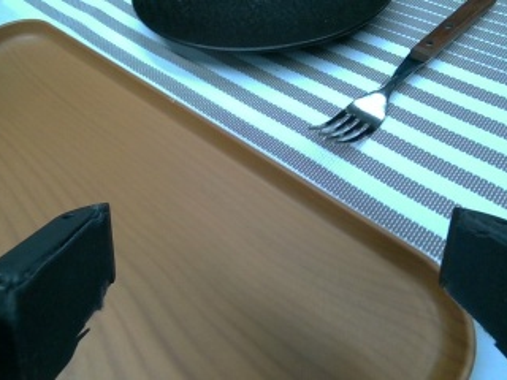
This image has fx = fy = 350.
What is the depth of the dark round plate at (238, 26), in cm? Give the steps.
Real size ~ 14.7 cm
Opposite edges: (148, 25), (360, 25)
Size in the image = 360 - 148 = 212 px
Depth = focal length * real size / size in the image = 350 * 14.7 / 212 = 24.3 cm
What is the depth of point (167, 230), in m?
0.17
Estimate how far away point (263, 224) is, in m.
0.17
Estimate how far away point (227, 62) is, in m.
0.25
